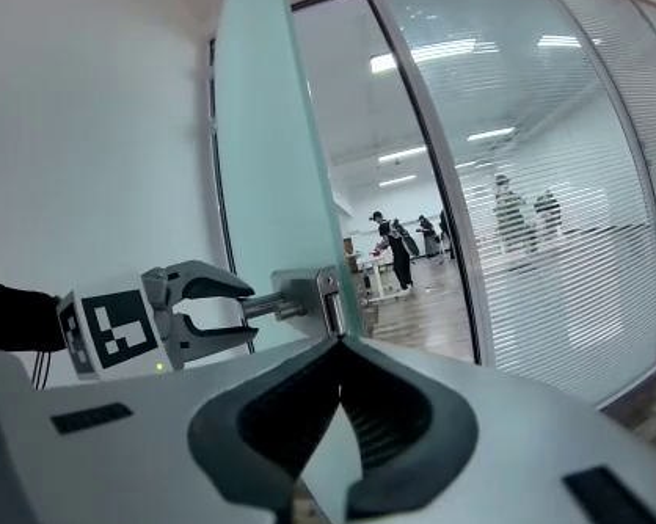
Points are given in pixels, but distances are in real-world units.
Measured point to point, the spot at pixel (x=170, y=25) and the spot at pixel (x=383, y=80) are 42 inches apart.
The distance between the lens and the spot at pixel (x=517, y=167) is 26 inches.
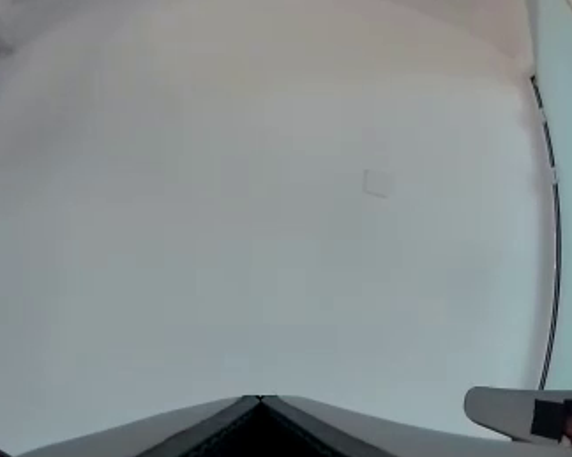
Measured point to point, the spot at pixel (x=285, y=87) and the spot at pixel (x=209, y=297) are 31 inches apart.
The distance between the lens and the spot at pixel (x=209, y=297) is 30 inches.
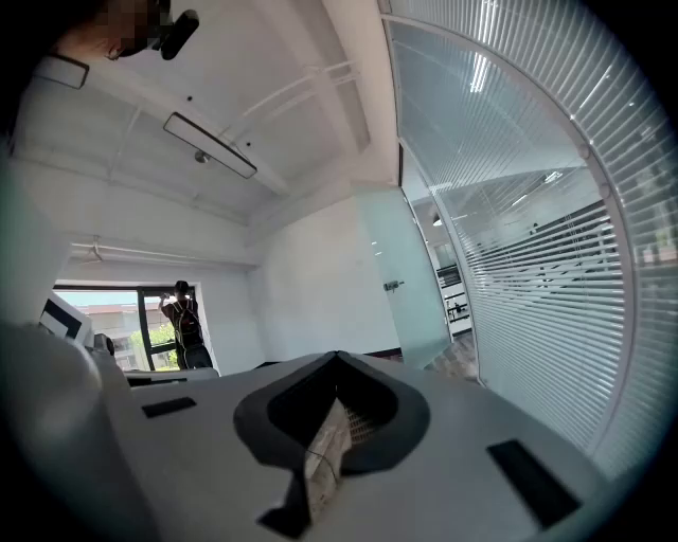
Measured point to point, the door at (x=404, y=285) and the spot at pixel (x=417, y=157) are 49 inches apart.
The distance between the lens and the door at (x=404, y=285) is 65 inches.
